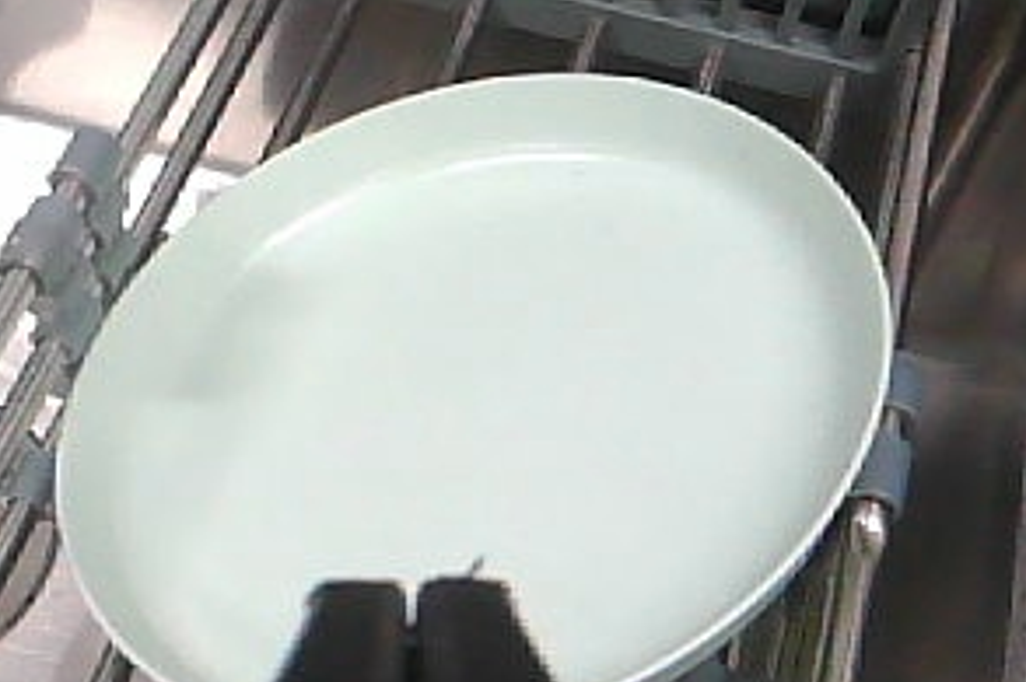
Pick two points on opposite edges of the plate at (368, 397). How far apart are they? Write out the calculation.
Actual size ≈ 17.4 cm
Edge pixels: (73, 403), (881, 387)
Size in pixels = √((881 − 73)² + (403 − 387)²) = 808 px
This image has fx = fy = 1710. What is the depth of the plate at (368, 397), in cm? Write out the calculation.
Depth = focal length × actual size ÷ size in pixels = 1710 × 17.4 ÷ 808 = 36.8 cm
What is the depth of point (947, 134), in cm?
44.7
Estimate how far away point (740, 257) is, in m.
0.385
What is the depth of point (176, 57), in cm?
42.2
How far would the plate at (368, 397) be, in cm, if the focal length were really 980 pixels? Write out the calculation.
Depth = focal length × actual size ÷ size in pixels = 980 × 17.4 ÷ 808 = 21.1 cm
